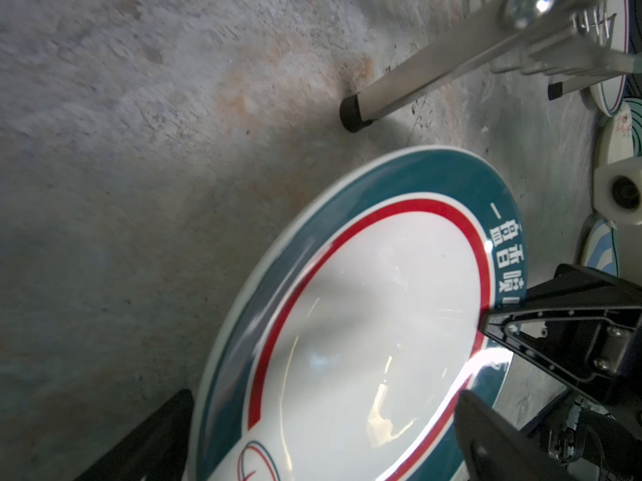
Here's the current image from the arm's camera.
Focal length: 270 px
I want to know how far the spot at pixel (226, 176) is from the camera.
0.107 meters
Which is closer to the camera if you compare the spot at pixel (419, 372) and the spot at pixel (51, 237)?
the spot at pixel (51, 237)
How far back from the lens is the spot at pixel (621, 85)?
0.416 meters
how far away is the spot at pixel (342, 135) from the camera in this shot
0.139 meters
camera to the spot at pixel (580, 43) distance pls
0.091 meters
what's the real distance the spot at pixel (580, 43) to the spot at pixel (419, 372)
0.149 meters
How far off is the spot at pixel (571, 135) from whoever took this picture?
0.357 meters
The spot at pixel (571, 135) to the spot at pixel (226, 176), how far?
0.460 meters
